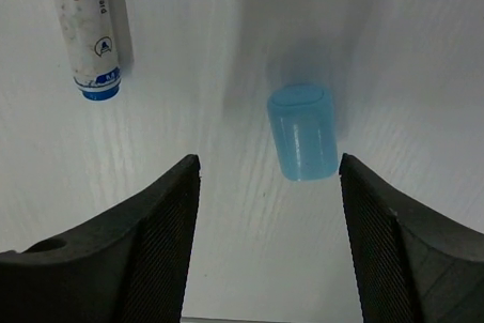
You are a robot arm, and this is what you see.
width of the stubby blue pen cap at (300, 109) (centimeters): 2
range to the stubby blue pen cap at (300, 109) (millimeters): 149
